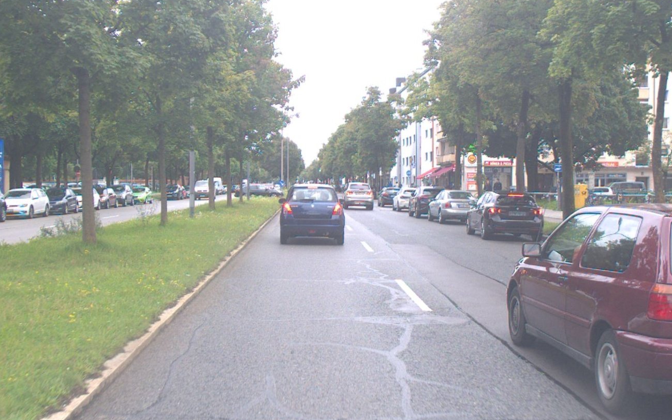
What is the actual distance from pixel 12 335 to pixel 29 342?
1.06ft

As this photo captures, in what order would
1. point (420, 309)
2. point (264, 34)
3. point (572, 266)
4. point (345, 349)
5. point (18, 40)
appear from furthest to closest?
point (264, 34), point (18, 40), point (420, 309), point (345, 349), point (572, 266)

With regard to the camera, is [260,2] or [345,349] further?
[260,2]

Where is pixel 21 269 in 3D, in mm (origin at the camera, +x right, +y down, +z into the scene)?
(-4882, 884, 12935)

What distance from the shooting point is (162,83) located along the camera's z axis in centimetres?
1645

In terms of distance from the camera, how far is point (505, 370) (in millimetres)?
7040

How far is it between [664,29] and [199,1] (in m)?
11.2

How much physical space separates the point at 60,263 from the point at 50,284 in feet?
11.0

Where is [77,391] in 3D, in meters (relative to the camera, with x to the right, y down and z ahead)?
(-1.73, 1.16, 5.62)

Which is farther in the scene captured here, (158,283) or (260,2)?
(260,2)

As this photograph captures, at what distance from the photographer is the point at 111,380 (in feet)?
20.2

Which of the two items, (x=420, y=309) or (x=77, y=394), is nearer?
(x=77, y=394)

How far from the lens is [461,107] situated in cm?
4216

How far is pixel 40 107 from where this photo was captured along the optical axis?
1607 centimetres

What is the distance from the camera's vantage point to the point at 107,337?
23.5ft

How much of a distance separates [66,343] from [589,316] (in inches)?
163

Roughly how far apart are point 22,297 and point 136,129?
1301cm

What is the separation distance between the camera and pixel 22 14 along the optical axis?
44.3 ft

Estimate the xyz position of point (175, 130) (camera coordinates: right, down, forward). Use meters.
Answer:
(-4.59, -2.16, 23.83)

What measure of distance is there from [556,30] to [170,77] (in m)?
9.44

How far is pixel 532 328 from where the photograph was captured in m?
7.85

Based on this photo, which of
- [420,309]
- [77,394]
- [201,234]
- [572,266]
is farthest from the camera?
[201,234]

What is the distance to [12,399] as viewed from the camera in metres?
5.11
